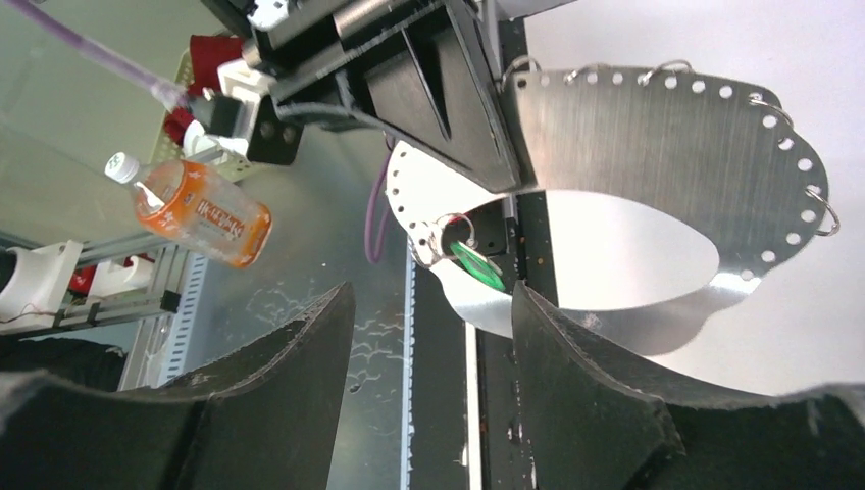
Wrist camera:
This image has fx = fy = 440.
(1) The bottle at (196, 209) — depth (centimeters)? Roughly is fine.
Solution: 52
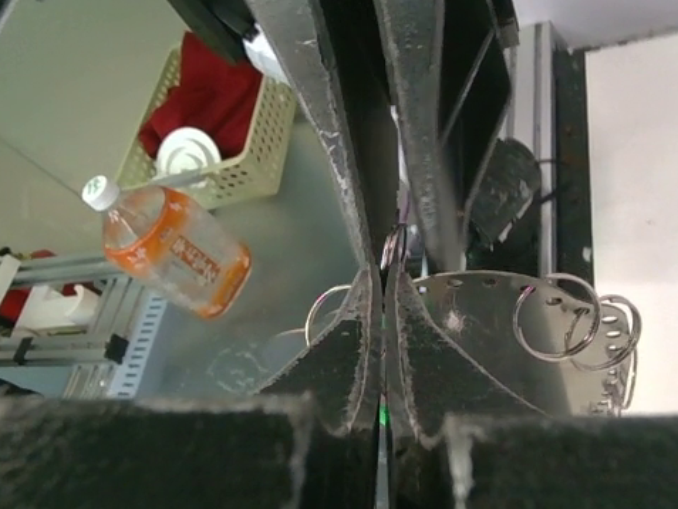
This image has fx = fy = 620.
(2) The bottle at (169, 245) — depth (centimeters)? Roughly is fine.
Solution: 61
